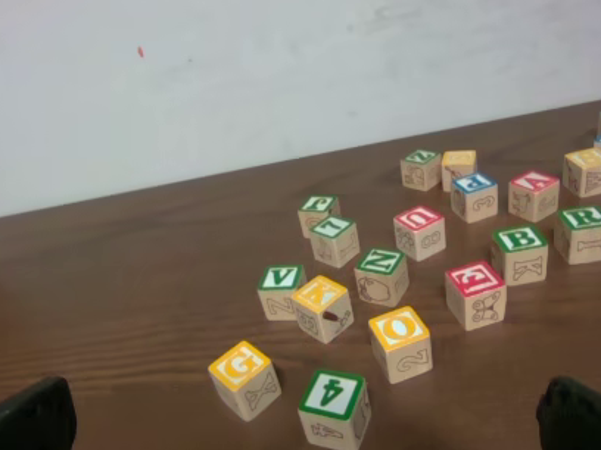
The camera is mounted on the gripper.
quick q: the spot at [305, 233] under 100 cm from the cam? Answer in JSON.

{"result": true}

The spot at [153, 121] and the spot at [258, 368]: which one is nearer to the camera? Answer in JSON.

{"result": "spot at [258, 368]"}

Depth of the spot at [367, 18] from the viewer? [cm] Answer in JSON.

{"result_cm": 53.6}

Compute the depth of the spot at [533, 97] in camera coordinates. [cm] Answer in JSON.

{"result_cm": 57.7}

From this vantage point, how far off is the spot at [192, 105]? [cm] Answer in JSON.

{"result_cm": 58.9}

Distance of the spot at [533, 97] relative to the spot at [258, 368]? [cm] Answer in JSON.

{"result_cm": 48.8}

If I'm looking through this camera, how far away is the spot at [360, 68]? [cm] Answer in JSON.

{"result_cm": 56.3}

